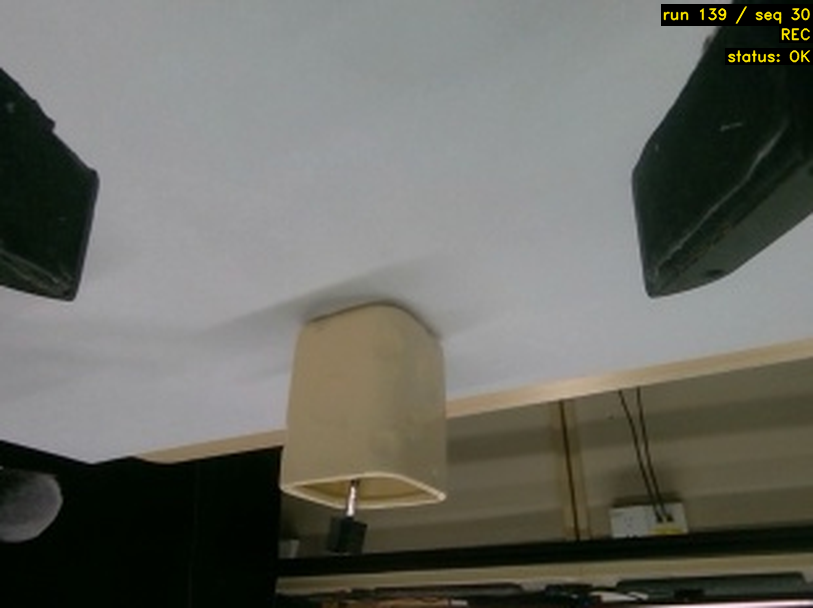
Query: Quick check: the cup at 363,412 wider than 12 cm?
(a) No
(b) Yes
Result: a
